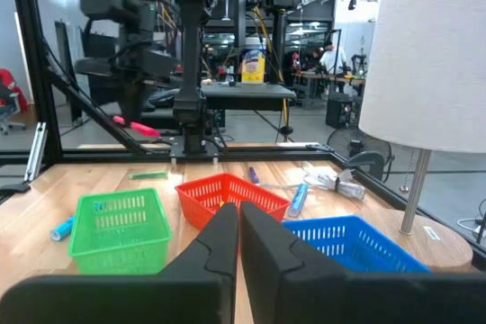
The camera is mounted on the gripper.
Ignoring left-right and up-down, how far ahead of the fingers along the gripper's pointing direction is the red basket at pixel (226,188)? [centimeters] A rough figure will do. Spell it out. Thirty-eight centimetres
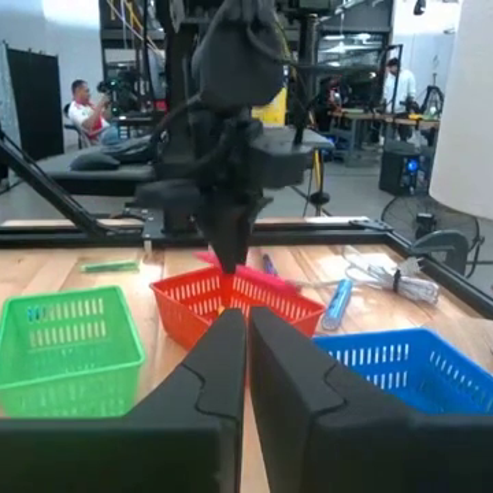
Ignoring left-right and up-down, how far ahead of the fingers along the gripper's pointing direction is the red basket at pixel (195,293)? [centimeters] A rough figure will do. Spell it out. Thirty-six centimetres
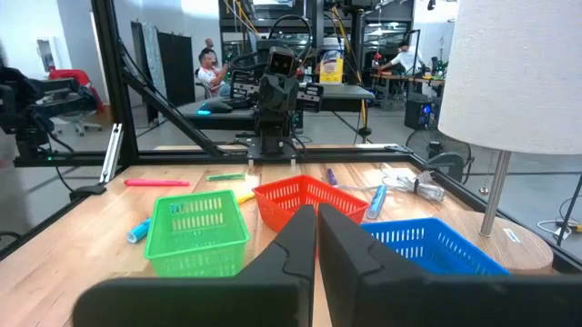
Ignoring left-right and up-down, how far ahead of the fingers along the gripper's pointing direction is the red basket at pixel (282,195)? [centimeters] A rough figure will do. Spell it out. Thirty-six centimetres
